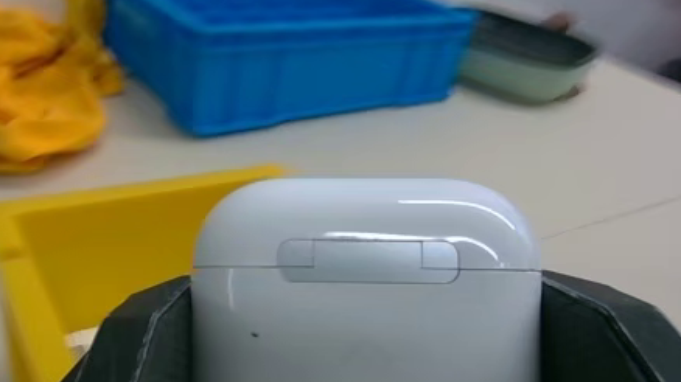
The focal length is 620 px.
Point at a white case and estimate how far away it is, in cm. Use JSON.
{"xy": [366, 323], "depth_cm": 8.5}
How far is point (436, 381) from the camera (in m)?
0.084
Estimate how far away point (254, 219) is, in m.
0.087
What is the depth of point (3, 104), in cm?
40.1
